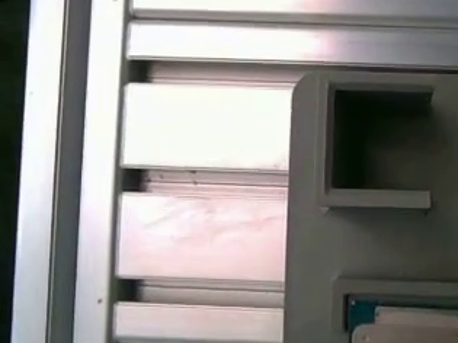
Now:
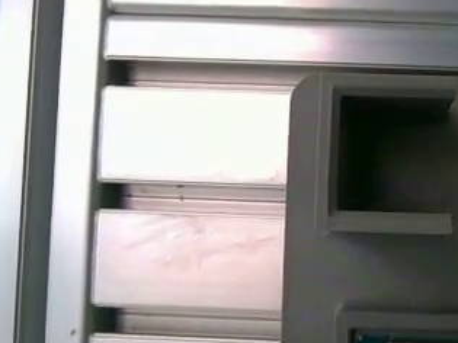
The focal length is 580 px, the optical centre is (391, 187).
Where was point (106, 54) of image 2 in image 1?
[129, 54]
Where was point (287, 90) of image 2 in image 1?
[289, 86]
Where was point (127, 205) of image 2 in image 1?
[147, 189]
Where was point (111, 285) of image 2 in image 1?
[133, 259]
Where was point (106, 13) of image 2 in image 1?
[128, 18]
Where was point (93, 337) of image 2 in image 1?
[117, 306]
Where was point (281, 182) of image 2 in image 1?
[284, 168]
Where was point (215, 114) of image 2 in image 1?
[226, 107]
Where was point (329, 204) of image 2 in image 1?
[325, 184]
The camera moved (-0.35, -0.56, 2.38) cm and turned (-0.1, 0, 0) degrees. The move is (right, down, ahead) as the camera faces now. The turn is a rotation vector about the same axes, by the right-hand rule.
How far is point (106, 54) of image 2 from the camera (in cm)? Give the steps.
Match in image 1: (129, 54)
Lens distortion: small
Corrected for the turn = (129, 54) rotated by (0.1, 0, 0) degrees = (129, 53)
Disparity in x = 129 - 106 = 23 px
Pixels from centre = 129 - 391 = -262 px
Depth = (focal length * move right - pixels from centre * move ahead) / disparity = (580 * (-0.35) - (-262) * 2.38) / 23 = (-203 - (-623.56)) / 23 = 420.56 / 23 = 18.3 cm
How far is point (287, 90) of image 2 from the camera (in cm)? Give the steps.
Match in image 1: (289, 86)
Lens distortion: small
Corrected for the turn = (289, 86) rotated by (0.1, 0, 0) degrees = (289, 85)
Disparity in y = 85 - 90 = -5 px, too small to triangulate
Estimated depth: about 18.6 cm
